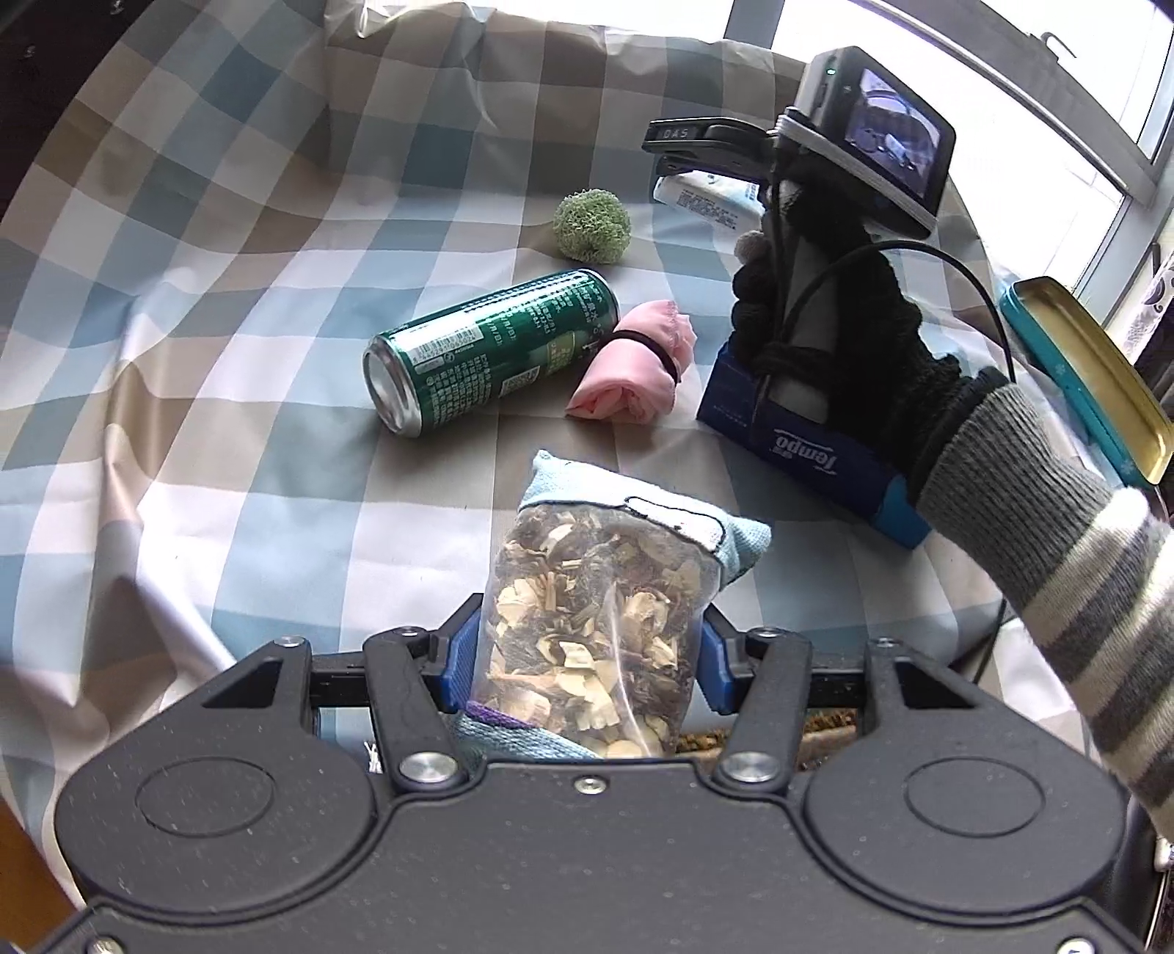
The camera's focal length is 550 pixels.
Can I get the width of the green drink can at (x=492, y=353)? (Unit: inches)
2.1in

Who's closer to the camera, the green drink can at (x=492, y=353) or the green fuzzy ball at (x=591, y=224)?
the green drink can

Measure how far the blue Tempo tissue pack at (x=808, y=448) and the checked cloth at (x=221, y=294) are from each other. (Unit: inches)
16.8in

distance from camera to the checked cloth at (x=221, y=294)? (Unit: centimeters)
33.2cm

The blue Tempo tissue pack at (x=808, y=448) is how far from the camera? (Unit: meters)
0.289m

